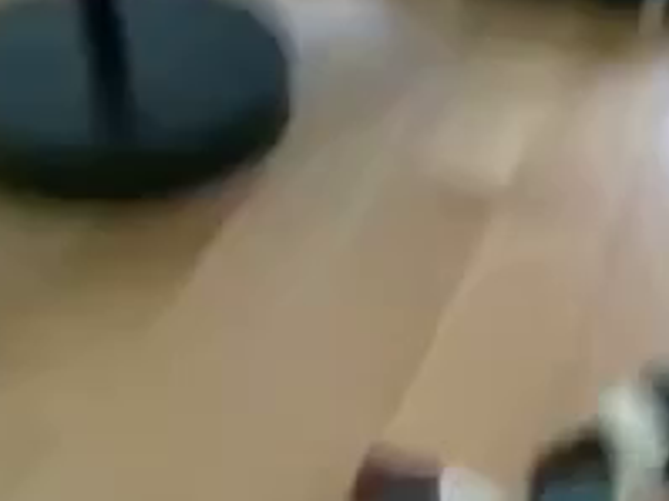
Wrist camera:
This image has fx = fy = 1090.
closer: pixel column 75, row 348 or pixel column 384, row 58: pixel column 75, row 348
pixel column 371, row 163 or pixel column 1, row 364 farther away: pixel column 371, row 163
pixel column 509, row 8 z distance from camera (mm): 585
sensor-to-pixel column 475, row 445 distance (mm): 349
Euclidean distance pixel column 371, row 163 to pixel column 589, row 435 (mm): 187
